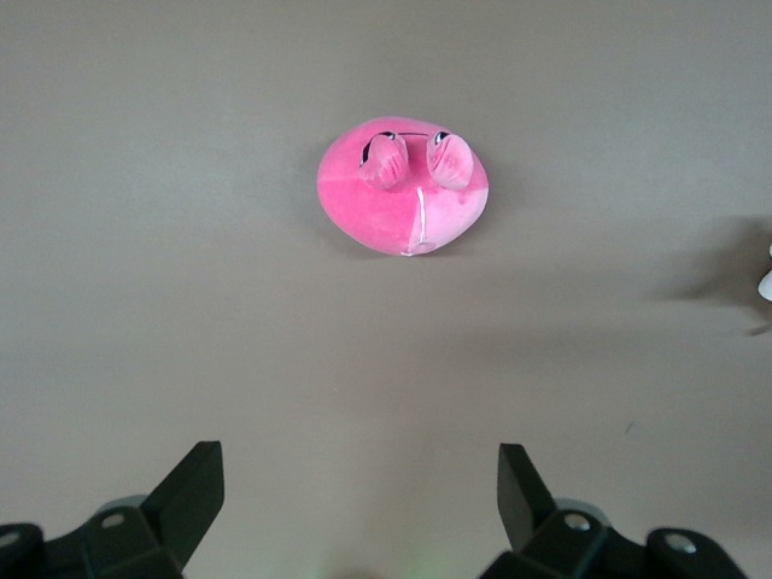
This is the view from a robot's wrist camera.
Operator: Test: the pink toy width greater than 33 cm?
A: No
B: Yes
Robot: A: No
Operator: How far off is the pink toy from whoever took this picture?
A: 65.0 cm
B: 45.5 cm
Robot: B: 45.5 cm
